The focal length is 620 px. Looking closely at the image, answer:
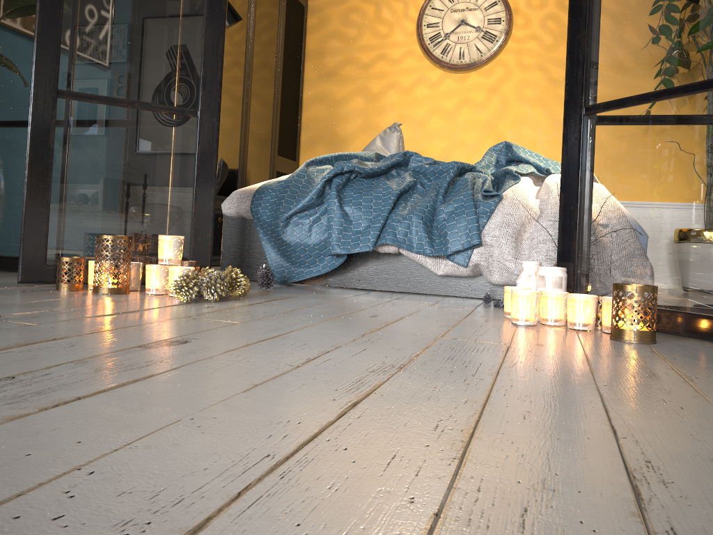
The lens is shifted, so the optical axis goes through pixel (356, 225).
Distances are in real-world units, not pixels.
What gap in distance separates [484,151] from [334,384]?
3994 millimetres

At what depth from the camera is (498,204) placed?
2442 mm

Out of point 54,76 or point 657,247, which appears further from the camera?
point 54,76

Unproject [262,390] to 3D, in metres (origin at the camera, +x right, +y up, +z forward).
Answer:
(-0.13, -0.23, 0.85)

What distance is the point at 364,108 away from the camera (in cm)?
499

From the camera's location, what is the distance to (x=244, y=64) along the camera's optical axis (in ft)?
13.6

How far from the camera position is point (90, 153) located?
7.05 feet

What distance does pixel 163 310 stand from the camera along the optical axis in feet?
5.45

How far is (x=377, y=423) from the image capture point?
0.72m

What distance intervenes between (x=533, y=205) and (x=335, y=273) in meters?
0.89

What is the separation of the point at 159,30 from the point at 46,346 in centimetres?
151

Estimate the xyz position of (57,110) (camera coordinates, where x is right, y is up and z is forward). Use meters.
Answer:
(-1.02, 0.39, 2.10)

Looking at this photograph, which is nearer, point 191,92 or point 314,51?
point 191,92

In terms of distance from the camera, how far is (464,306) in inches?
86.9

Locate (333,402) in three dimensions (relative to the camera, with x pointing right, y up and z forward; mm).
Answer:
(-29, -231, 802)

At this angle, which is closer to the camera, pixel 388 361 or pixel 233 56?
pixel 388 361

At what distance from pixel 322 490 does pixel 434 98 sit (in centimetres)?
451

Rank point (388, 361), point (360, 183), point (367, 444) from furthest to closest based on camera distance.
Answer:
point (360, 183) > point (388, 361) > point (367, 444)

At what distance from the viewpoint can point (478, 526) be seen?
18.5 inches

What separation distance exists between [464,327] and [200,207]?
1164 mm

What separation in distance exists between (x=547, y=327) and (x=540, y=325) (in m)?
0.03

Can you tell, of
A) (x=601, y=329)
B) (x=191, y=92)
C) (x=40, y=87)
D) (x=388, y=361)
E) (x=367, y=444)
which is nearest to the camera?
(x=367, y=444)

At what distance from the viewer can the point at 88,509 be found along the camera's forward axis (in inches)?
18.4
